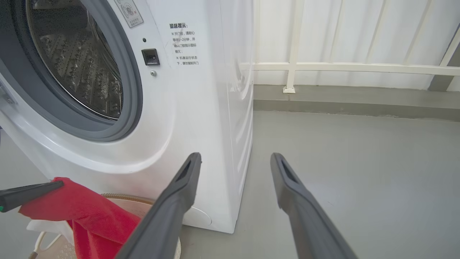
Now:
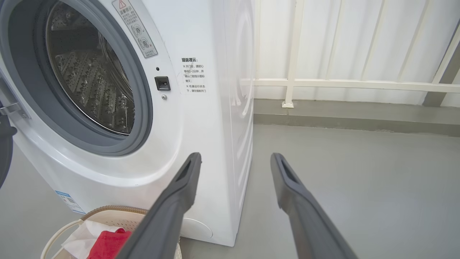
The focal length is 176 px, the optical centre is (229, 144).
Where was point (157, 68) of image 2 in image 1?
[144, 39]
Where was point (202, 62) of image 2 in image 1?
[193, 28]
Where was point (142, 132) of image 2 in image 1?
[132, 115]
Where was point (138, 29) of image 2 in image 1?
out of view
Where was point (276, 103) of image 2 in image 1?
[277, 88]
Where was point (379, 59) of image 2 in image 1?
[385, 41]
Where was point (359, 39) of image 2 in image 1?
[365, 18]
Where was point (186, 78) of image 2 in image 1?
[175, 48]
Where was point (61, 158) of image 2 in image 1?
[52, 145]
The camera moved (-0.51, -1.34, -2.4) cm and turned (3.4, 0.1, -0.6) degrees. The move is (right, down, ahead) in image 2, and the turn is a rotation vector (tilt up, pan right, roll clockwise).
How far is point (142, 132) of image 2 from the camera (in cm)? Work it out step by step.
Match in image 1: (132, 115)
Lens distortion: small
With the camera's turn undone = (132, 115) rotated by (-3.4, -0.1, 0.6) degrees = (133, 125)
Parallax in x = 133 − 142 = -9 px, too small to triangulate
Estimated depth ≈ 34.2 cm
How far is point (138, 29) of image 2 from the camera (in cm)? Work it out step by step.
Match in image 1: out of view, so can't triangulate
Estimated depth ≈ 24.0 cm
